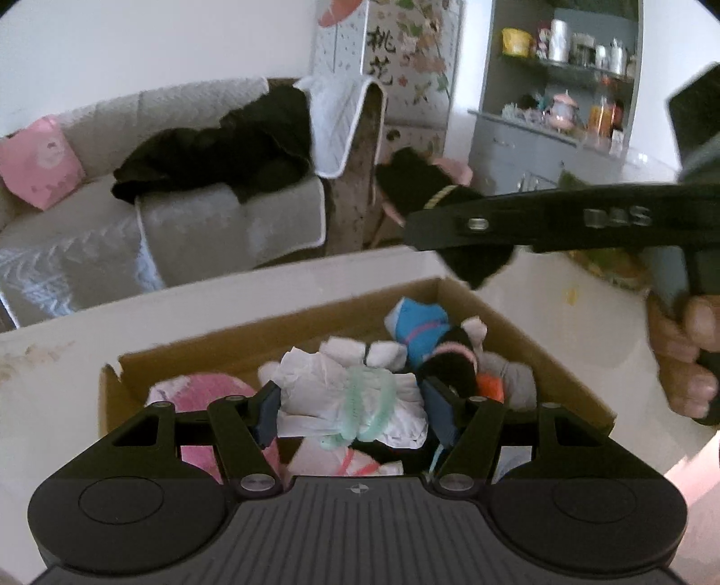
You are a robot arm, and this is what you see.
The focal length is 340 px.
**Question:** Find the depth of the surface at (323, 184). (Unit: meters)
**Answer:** 1.04

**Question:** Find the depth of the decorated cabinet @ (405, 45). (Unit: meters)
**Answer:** 1.04

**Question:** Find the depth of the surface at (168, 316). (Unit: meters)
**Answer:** 0.33

